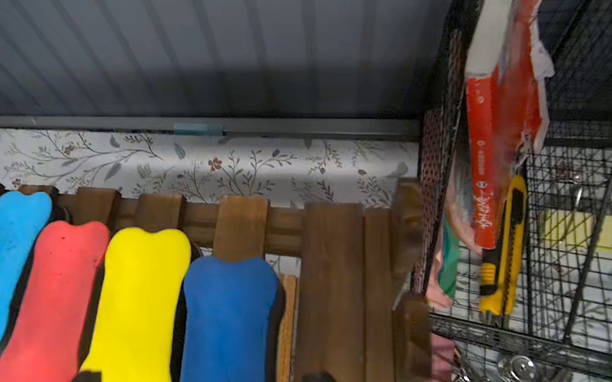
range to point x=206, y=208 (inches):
7.8
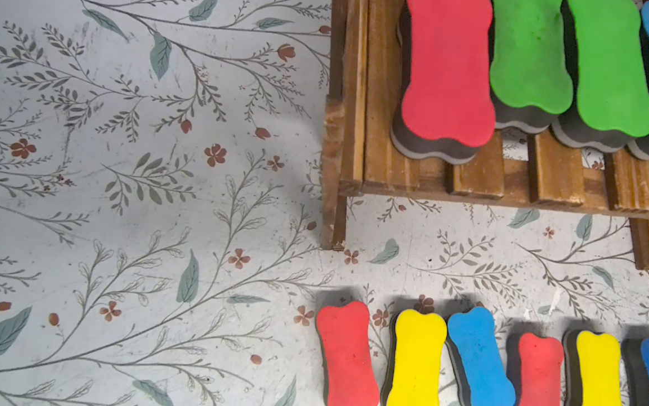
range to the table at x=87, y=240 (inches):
11.5
